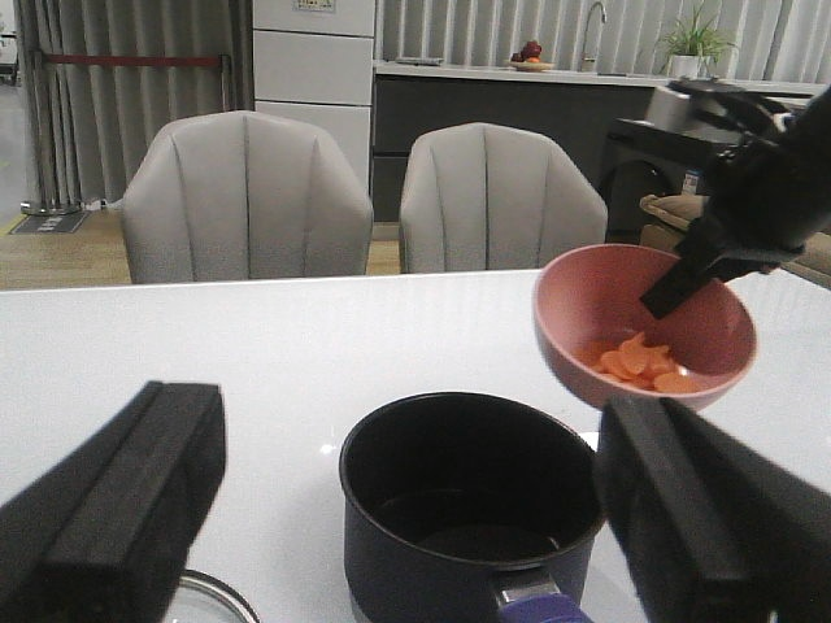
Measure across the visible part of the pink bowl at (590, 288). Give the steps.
Actual size ≈ 12.9 cm
Edge pixels: (536, 326), (752, 326)
Apparent size = 752 − 536 = 216 px
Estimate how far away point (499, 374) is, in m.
0.698
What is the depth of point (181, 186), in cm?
127.7
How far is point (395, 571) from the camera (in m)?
0.354
